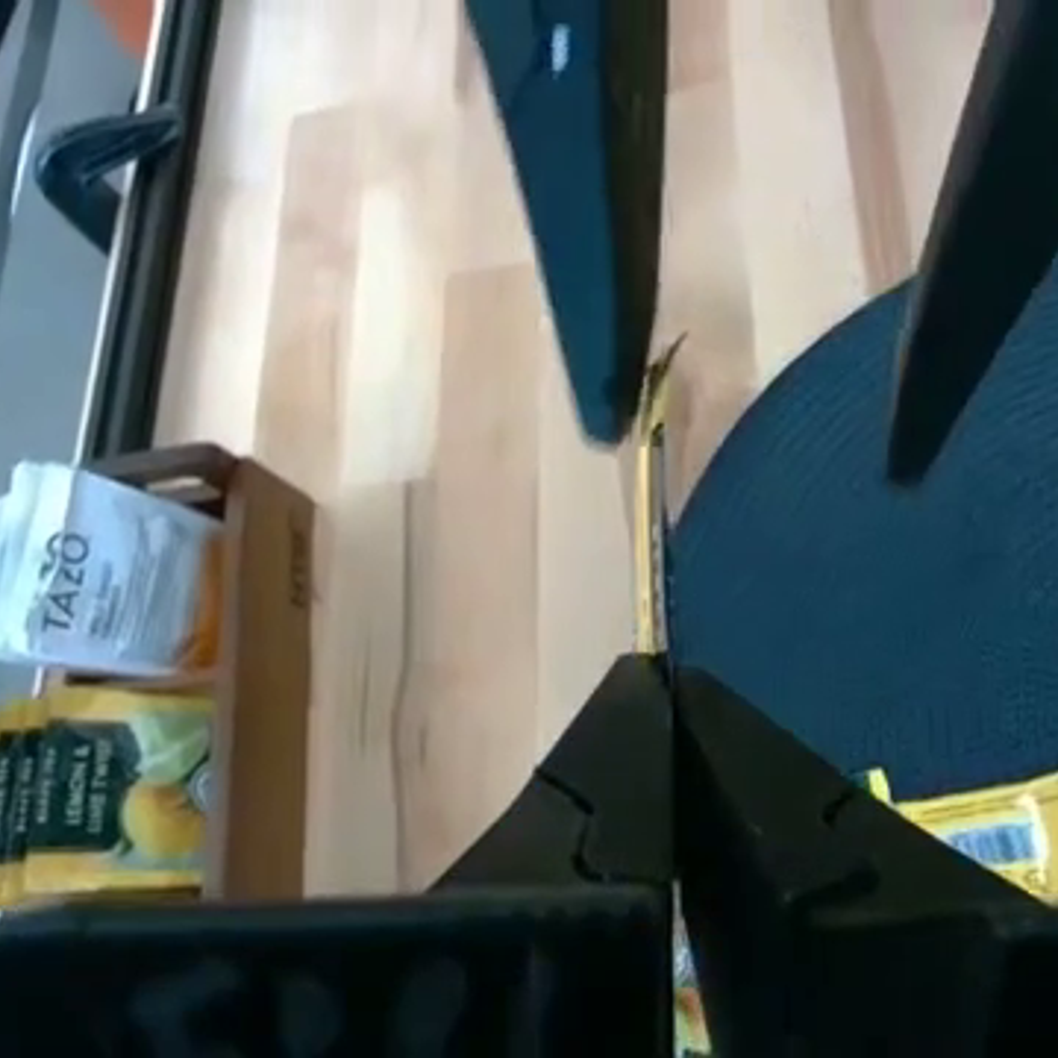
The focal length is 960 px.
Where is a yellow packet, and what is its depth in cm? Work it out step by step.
Location: (121, 797)
Edge pixels: (35, 788), (210, 805)
Apparent size = √((210 - 35)² + (805 - 788)²) = 176 px
Actual size ≈ 5.5 cm
Distance = focal length × actual size / apparent size = 960 × 5.5 / 176 = 30.0 cm
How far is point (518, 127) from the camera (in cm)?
9.3
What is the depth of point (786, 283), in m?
0.37
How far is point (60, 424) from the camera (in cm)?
157.6
